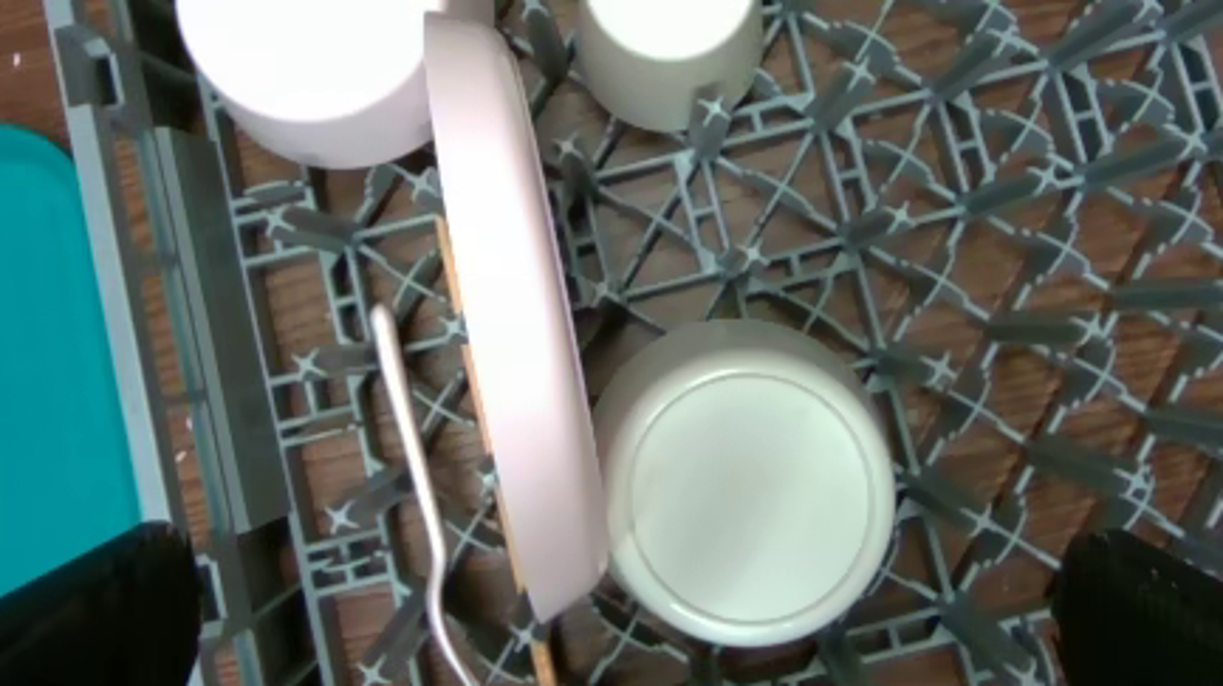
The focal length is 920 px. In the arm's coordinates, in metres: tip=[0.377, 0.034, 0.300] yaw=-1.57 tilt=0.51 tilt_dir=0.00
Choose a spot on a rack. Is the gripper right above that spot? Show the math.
Rack: at (1145, 103)
Going straight down, the gripper lands at: (631, 398)
Gap right in the image ≈ 0.210 m
Gap up in the image ≈ 0.116 m
Image right, in the arm's axes = (cos(yaw), sin(yaw)) = (cos(-1.57), sin(-1.57)) = (0.001, -1.000)
Image up, in the arm's axes = (-sin(yaw), cos(yaw)) = (1.000, 0.001)
Move = gap right × image right + gap up × image up = 0.210 × (0.001, -1.000) + 0.116 × (1.000, 0.001) = (0.116, -0.210) m
Goal = tip + move = (0.377, 0.034) + (0.116, -0.210) = (0.493, -0.176) m
Distance to move = √(0.116² + (-0.210)²) = 0.240 m
Lined up (within 0.02 m)? 0.240 ≥ 0.02, so no
